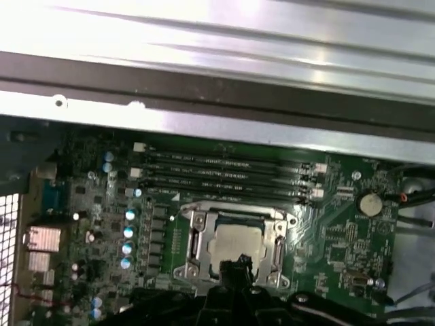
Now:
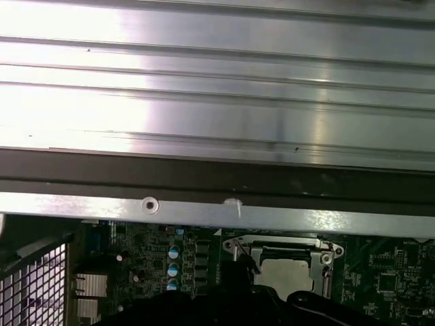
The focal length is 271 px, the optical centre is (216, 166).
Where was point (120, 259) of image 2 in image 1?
[77, 217]
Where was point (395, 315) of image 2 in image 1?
[343, 286]
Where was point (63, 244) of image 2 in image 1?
[16, 194]
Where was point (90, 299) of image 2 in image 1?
[42, 253]
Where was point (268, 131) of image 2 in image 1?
hidden
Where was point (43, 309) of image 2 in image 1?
out of view
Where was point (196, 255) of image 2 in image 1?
[153, 218]
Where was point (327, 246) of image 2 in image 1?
[281, 216]
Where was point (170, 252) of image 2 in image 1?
[127, 214]
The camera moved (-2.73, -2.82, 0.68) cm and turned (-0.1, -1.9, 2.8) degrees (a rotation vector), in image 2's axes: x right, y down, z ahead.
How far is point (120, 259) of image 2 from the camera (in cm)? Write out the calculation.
In image 1: (77, 217)
Lens distortion: small
Corrected for the turn = (77, 217) rotated by (0.1, 1.9, -2.8) degrees = (91, 222)
Parallax in y = 222 − 259 = -37 px
Pixels from centre = 222 − 166 = 56 px
Depth = (focal length × move down − pixels from centre × move ahead) ÷ parallax = (271 × (-2.82) − 56 × 0.68) ÷ (-37) = (-764.22 − 38.08) ÷ (-37) = -802.3 ÷ (-37) = 21.7 cm
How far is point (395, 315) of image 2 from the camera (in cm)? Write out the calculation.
In image 1: (343, 286)
Lens distortion: small
Corrected for the turn = (343, 286) rotated by (0.1, 1.9, -2.8) degrees = (360, 281)
Parallax in x = 360 − 395 = -35 px
Pixels from centre = 360 − 216 = 144 px
Depth = (focal length × move right − pixels from centre × move ahead) ÷ parallax = (271 × (-2.73) − 144 × 0.68) ÷ (-35) = (-739.83 − 97.92) ÷ (-35) = -837.75 ÷ (-35) = 23.9 cm
